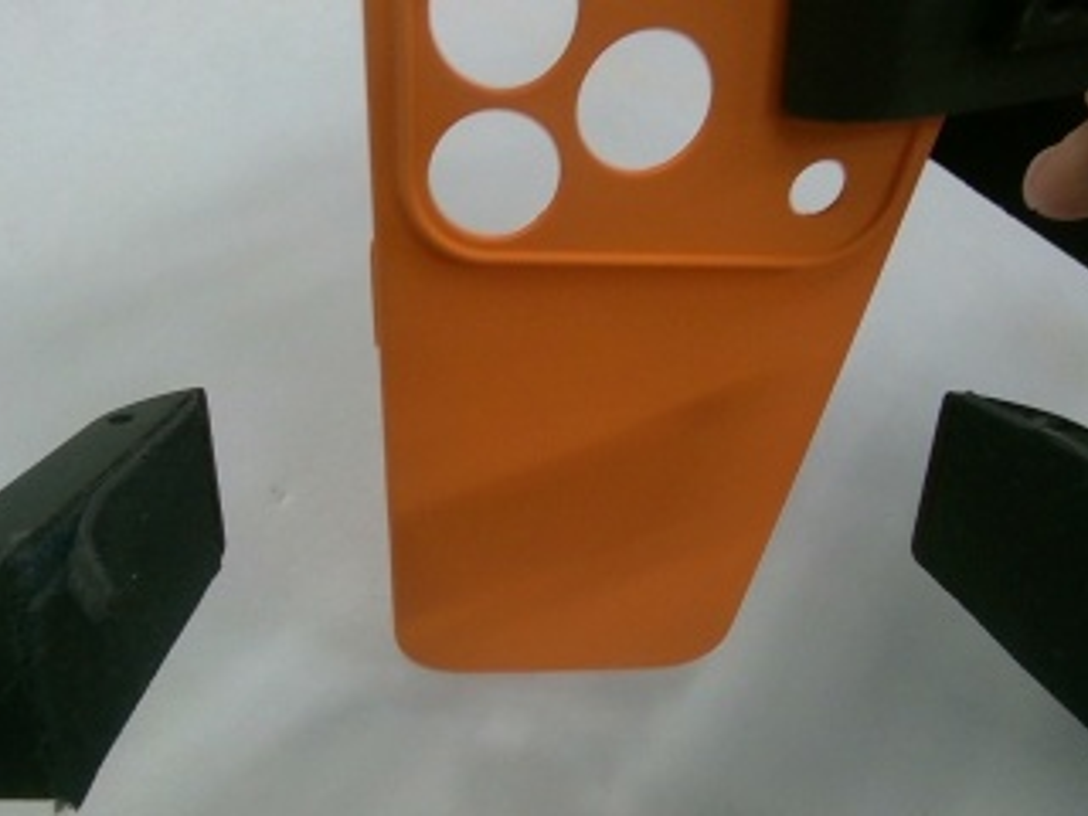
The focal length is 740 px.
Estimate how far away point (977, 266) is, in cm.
37.0
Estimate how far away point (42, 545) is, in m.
0.06
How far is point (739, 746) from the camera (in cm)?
20.2
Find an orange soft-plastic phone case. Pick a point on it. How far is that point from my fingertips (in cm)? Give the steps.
Where the fingertips would meet: at (552, 457), depth ≈ 11.4 cm
Orange soft-plastic phone case: at (617, 341), depth ≈ 11.3 cm
Forward = object depth − fingertip depth = 11.3 − 11.4 = -0.1 cm
Right of the fingertips ≈ 1.0 cm
Down from the fingertips ≈ -1.8 cm
Total distance = √(forward² + right² + down²) = √((-0.1)² + 1.0² + (-1.8)²) = 2.1 cm
